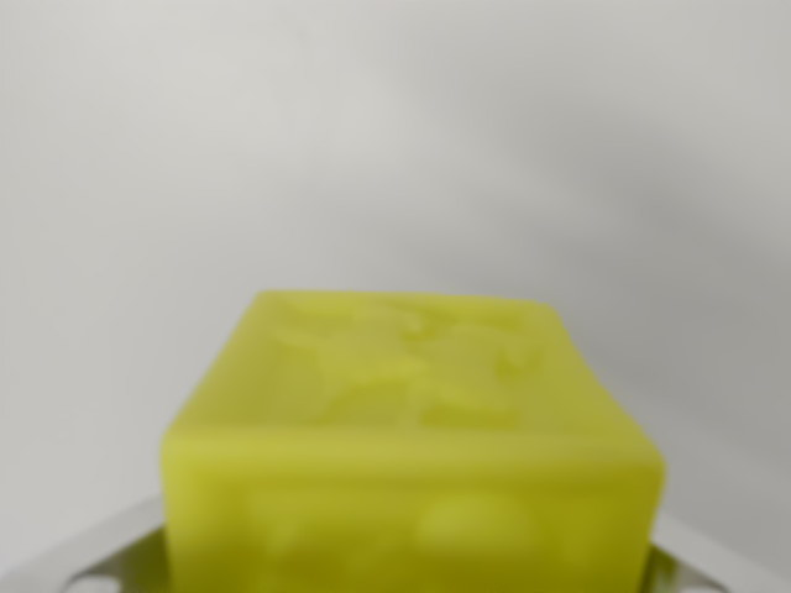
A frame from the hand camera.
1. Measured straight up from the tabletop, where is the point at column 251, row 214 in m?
~0.000 m.
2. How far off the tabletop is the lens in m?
~0.357 m.
